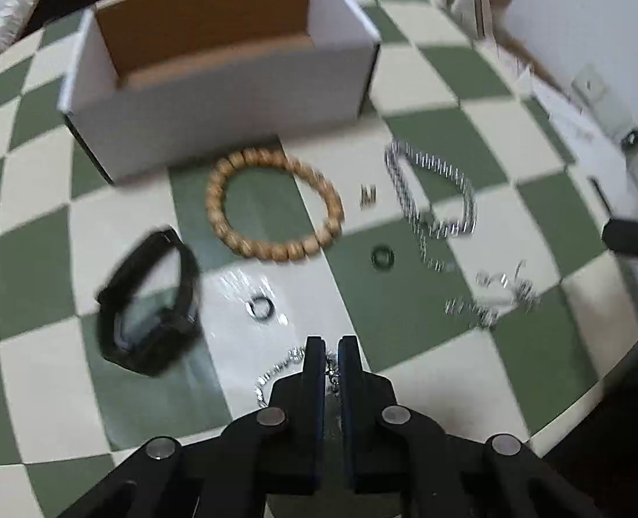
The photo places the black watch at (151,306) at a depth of 179 millimeters.
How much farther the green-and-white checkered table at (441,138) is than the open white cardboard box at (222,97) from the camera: 65 millimeters.
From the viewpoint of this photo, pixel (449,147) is 236 millimeters away.
